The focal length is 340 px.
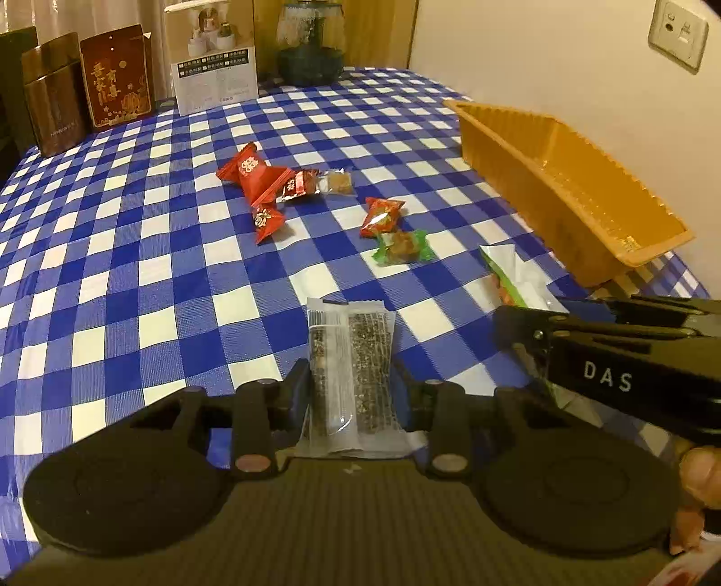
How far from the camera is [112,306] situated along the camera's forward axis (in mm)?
194

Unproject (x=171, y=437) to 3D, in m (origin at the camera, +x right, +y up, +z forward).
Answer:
(-0.041, -0.034, 0.062)

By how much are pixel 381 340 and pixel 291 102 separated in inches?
17.41

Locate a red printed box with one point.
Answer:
[117, 77]

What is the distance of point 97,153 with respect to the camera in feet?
1.140

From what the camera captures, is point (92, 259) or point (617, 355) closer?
point (617, 355)

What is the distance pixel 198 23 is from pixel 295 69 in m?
0.196

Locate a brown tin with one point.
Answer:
(54, 97)

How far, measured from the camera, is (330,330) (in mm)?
159

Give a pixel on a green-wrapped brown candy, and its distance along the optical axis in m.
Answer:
[401, 248], 0.232 m

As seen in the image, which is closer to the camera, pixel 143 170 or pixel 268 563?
pixel 268 563

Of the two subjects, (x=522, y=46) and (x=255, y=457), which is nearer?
(x=255, y=457)

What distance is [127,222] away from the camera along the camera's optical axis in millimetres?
254

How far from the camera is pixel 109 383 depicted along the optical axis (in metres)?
0.157

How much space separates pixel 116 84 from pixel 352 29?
47.8 centimetres

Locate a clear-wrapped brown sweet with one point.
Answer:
(336,183)

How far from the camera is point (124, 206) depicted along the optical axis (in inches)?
10.61

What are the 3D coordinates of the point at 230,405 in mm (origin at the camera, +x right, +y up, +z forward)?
(-34, -34, 87)

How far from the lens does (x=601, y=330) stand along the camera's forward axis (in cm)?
9.9

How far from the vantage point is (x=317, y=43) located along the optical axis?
460 millimetres

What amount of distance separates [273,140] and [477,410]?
0.370 meters

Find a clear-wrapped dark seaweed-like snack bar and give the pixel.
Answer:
(361, 356)

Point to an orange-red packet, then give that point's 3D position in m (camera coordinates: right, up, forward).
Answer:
(382, 217), at (0.024, 0.051, 0.250)
